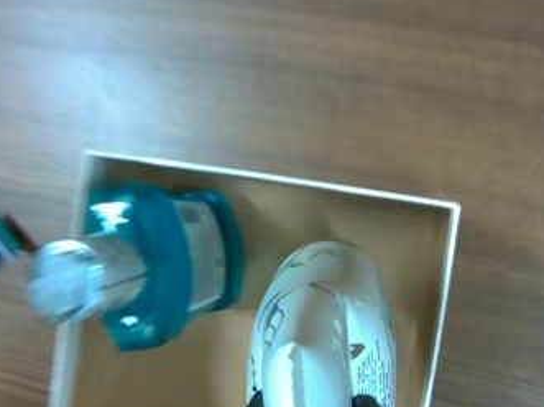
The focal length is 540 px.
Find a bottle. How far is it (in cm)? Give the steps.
Location: (150, 271)
Edge pixels: (129, 351), (144, 184)
Span in pixels = sqrt((144 - 129)^2 + (351 - 184)^2) = 168 px
True span ≈ 7.4 cm
Depth = focal length * true span / span in pixels = 540 * 7.4 / 168 = 23.8 cm
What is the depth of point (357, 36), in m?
0.35
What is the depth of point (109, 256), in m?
0.20
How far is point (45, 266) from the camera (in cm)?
18.9
